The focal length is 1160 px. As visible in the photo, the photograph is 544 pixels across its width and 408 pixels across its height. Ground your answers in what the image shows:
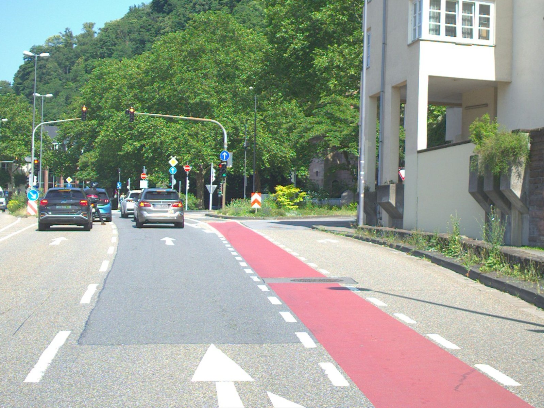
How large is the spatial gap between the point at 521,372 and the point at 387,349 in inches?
60.9

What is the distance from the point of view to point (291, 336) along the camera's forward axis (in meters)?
11.7

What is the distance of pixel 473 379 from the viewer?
9220 mm

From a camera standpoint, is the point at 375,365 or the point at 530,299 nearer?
the point at 375,365

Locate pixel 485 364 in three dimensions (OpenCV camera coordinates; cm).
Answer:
(185, 139, 1013)

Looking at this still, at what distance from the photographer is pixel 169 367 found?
9.76 m

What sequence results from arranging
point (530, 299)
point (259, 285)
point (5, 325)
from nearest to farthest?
point (5, 325) < point (530, 299) < point (259, 285)

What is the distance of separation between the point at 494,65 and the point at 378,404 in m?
33.5

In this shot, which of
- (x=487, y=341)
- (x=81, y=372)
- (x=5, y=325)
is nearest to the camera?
(x=81, y=372)

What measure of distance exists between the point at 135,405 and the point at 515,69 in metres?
34.6

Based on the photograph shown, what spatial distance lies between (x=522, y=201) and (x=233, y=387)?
22.1 meters

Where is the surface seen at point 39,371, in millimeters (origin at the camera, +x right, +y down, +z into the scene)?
(-1863, 1332, 9320)

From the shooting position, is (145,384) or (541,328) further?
(541,328)

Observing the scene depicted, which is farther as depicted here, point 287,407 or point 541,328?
point 541,328

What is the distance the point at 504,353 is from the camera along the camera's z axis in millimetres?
10807

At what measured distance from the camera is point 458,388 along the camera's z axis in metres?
8.82

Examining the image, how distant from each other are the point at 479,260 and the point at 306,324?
396 inches

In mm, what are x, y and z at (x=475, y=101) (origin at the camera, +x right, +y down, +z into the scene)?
(7899, -3974, 45360)

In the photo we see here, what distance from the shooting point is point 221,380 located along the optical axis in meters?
9.07

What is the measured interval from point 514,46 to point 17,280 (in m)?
26.2

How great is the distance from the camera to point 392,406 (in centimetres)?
810

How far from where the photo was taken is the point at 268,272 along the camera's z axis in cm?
2114

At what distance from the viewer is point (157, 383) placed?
8830mm
